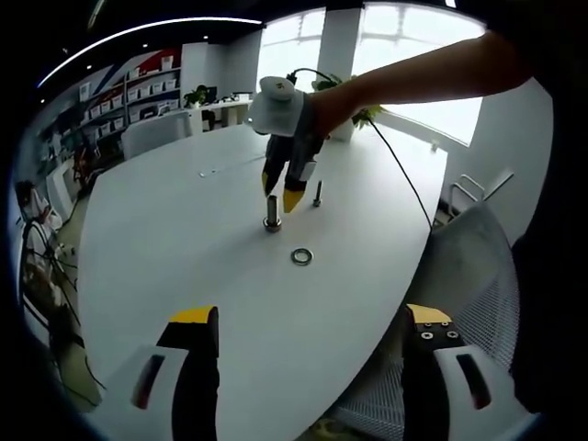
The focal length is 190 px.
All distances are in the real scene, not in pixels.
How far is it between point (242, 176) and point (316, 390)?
0.51 m

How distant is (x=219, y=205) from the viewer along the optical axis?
0.40m

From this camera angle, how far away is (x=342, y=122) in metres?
0.24

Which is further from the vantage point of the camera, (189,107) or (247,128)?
(189,107)

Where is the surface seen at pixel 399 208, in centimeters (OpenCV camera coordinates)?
(24.7, -4.5, 47.0)

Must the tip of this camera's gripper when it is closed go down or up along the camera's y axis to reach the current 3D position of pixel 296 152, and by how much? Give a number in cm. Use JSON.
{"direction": "up", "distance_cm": 15.9}

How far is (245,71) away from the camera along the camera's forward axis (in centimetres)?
312.9

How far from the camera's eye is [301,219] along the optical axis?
0.39 meters

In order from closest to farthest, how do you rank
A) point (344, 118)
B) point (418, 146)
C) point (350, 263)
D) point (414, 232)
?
point (344, 118) → point (350, 263) → point (414, 232) → point (418, 146)

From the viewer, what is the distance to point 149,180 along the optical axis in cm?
47.8

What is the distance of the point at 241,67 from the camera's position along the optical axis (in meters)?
3.14

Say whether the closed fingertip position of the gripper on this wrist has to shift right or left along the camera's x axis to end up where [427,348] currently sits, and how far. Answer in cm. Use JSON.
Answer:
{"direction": "right", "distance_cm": 5.0}

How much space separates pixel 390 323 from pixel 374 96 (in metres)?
0.32

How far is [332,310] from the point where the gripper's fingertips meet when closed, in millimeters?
144

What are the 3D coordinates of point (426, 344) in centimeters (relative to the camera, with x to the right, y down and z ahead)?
(5.5, 5.4, 6.3)

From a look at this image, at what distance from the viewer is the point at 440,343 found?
6.1 cm

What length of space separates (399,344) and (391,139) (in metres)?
1.40

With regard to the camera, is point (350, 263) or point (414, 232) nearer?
point (350, 263)

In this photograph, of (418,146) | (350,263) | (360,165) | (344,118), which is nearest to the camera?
(344,118)

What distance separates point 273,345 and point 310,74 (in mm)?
3486

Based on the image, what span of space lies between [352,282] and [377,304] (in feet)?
0.17

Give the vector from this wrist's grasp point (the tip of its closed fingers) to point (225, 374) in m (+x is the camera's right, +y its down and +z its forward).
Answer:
(-0.094, 0.111, 0.044)

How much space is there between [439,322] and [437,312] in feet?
0.04

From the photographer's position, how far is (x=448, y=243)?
32.2 cm

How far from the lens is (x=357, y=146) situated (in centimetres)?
89.3

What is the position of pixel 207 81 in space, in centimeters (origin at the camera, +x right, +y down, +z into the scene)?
(-234.4, -343.1, 326.1)

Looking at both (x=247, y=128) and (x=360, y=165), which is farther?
(x=247, y=128)
